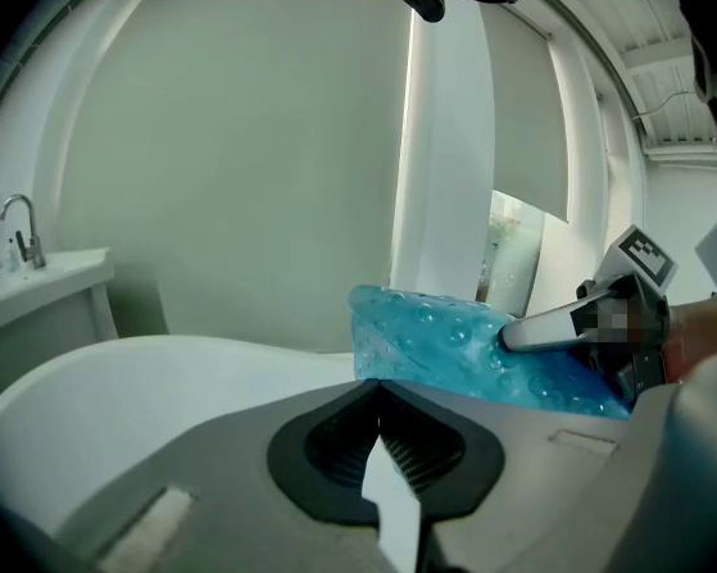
**Estimate the camera's range to point x=213, y=408. Use inches. Leave out the unit.**
11.8

**Of point x=205, y=386 and point x=447, y=185, is the latter farther from the camera? Reply YES or NO.**
YES

**Depth of point x=278, y=131 from the viewer (inches)? Leave out the unit.**
17.5

**Depth of point x=380, y=121 from the viewer (inches)? Leave out the unit.**
18.7

**Estimate the camera's range to point x=305, y=350. Use inches. Leave out the unit.**
23.9

**What's the camera's distance to point x=212, y=321 (inches)? Leave out the unit.**
20.9

